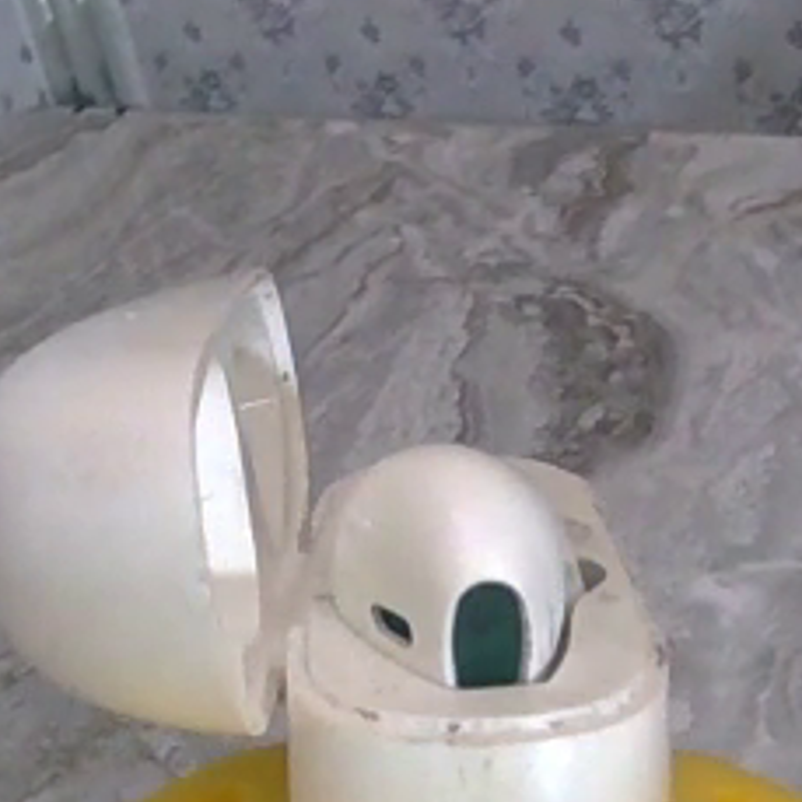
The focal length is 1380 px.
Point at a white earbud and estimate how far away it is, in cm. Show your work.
Location: (443, 541)
Endpoints: (327, 567), (572, 567)
Apparent size = 572 − 327 = 245 px
Physical size ≈ 1.3 cm
Depth = focal length × physical size / apparent size = 1380 × 1.3 / 245 = 7.3 cm
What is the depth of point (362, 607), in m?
0.07
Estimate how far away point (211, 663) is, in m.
0.07
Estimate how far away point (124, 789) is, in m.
0.35
